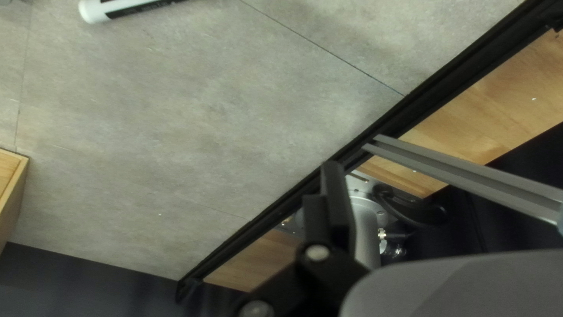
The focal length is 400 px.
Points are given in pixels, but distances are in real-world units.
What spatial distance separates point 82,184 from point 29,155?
7.0cm

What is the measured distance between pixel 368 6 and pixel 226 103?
0.539 ft

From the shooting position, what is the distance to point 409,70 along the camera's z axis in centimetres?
33.8

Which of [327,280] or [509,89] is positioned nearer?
[327,280]

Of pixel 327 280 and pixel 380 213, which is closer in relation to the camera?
pixel 327 280

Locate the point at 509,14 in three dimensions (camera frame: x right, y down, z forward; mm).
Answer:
(164, -103, 282)

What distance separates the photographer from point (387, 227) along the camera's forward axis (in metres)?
0.557

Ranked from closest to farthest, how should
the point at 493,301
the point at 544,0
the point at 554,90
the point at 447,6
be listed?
the point at 493,301
the point at 544,0
the point at 447,6
the point at 554,90

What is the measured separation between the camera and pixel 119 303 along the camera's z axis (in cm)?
77.5

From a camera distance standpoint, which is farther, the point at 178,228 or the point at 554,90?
the point at 178,228

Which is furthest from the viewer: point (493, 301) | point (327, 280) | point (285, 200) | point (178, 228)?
point (178, 228)

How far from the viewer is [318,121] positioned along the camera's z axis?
1.315 ft

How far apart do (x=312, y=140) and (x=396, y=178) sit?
0.137 meters

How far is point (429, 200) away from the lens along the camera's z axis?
0.525 metres

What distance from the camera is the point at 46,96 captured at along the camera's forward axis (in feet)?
1.347

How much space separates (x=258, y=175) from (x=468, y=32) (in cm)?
28.0

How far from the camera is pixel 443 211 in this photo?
523 mm

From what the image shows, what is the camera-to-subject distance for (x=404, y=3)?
0.288 metres

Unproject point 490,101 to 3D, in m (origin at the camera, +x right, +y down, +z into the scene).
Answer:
(0.197, -0.054, 0.369)

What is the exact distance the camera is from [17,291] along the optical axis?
71.4 centimetres

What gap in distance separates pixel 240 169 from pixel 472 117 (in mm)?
261

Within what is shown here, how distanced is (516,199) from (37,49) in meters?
0.396

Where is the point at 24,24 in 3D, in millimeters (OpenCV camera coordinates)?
(-206, -108, 342)
